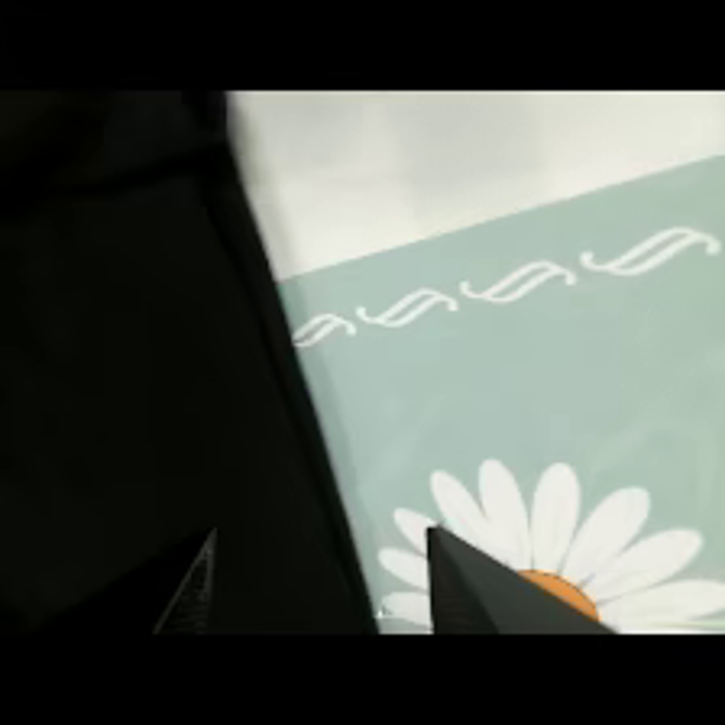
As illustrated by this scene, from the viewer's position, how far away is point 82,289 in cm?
28.6

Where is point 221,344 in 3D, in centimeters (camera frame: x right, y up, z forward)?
(-3.4, 2.2, 27.4)

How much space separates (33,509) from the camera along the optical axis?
0.328m

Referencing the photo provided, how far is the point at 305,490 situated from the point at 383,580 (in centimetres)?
5.1

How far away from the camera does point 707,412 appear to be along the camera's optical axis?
0.217 metres

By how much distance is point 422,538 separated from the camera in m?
0.283

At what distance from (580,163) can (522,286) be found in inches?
1.49

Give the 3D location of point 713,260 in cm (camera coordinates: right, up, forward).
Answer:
(10.7, 3.8, 19.9)

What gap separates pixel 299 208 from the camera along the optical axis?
0.246 m

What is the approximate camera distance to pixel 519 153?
0.685 feet

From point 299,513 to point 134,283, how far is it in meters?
0.108

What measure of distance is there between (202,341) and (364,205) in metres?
0.081

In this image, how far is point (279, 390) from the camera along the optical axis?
10.73 inches

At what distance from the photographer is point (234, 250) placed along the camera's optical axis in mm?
259

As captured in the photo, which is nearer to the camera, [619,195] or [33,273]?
[619,195]

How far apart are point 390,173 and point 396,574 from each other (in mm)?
155

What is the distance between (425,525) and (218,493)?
0.274 ft

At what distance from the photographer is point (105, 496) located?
1.041 feet

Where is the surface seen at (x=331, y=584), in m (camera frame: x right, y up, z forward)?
(0.007, -0.073, 0.299)

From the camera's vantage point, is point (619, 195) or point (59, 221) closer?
point (619, 195)
